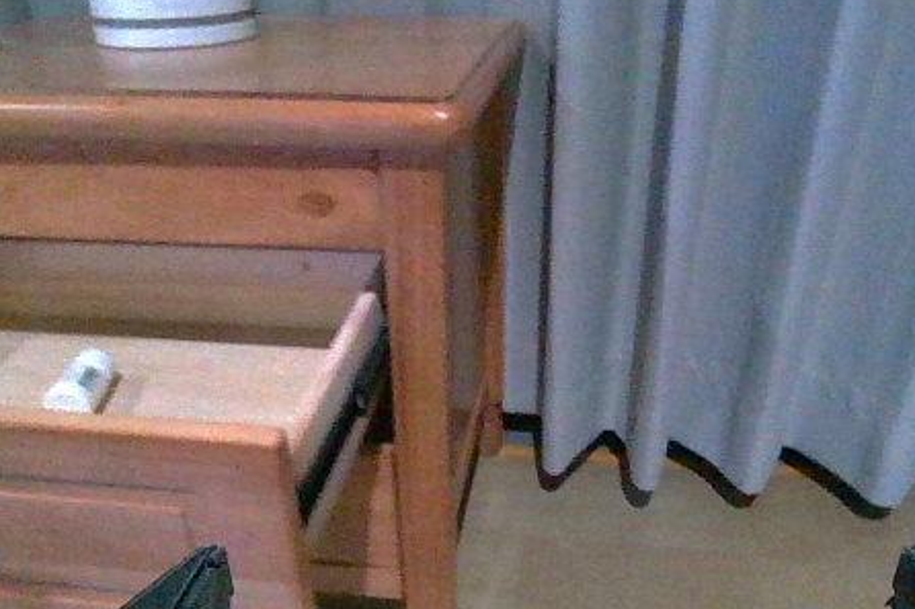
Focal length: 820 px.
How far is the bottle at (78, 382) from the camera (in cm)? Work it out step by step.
Real size ≈ 3.1 cm
Opposite edges: (63, 370), (103, 402)
Apparent size = √((103 − 63)² + (402 − 370)²) = 51 px
Distance = focal length × real size / apparent size = 820 × 3.1 / 51 = 49.8 cm
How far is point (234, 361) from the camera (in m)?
0.588
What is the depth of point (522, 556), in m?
0.885
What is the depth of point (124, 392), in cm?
55.7
